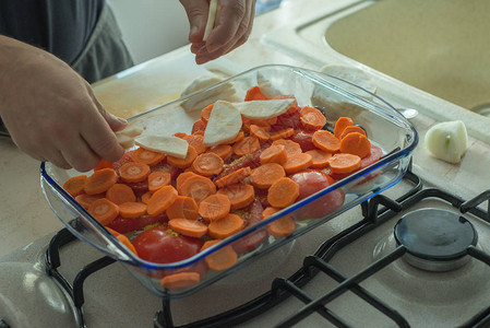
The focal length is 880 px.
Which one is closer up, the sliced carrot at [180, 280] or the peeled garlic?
The sliced carrot
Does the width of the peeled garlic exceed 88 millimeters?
No
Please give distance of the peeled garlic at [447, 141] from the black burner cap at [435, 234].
172 millimeters
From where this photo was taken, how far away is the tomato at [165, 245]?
745 millimeters
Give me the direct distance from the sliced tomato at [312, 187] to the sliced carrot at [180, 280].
157 millimeters
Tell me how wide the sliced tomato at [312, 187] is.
44 millimeters
